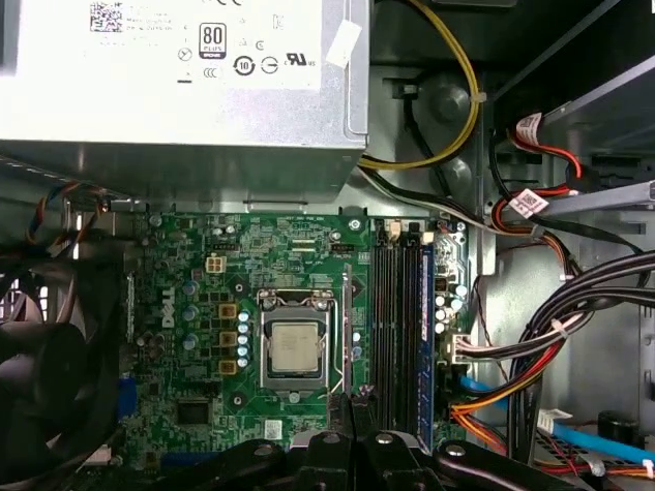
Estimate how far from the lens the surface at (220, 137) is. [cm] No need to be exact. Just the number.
13
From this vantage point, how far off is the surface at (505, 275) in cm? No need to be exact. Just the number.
30
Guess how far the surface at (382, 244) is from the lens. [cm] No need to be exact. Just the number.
27
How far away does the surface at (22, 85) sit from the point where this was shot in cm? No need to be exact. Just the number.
13
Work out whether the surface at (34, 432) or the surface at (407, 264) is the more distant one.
surface at (407, 264)
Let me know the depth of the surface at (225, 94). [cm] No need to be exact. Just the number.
13
